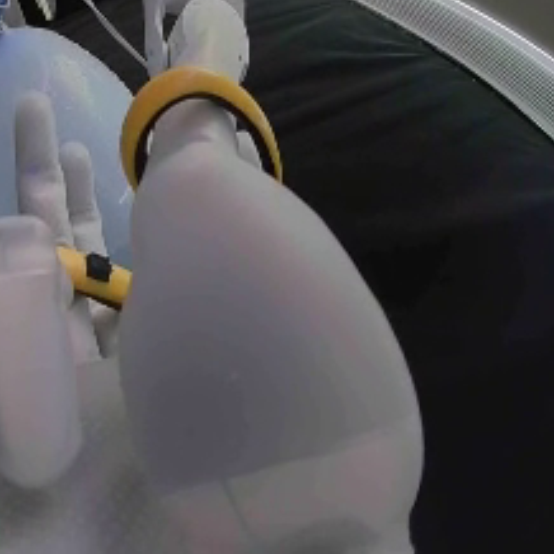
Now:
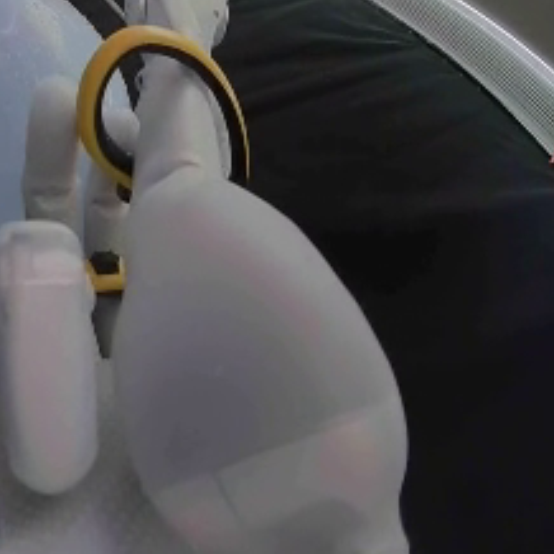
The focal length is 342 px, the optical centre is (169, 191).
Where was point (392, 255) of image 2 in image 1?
[415, 270]
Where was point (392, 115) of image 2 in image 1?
[408, 129]
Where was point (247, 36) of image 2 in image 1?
[259, 61]
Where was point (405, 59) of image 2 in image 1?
[417, 71]
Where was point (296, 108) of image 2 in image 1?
[312, 130]
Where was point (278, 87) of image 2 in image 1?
[293, 110]
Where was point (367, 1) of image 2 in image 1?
[376, 15]
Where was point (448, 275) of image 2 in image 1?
[471, 285]
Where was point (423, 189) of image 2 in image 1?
[442, 201]
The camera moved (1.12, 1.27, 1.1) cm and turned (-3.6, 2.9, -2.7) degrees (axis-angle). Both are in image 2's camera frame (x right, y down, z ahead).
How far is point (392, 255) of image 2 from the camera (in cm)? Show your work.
In image 1: (415, 270)
Lens distortion: too large to triangulate
Estimated depth ~ 79.8 cm
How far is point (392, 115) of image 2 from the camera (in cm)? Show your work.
In image 1: (408, 129)
Lens distortion: too large to triangulate
Estimated depth ~ 109.8 cm
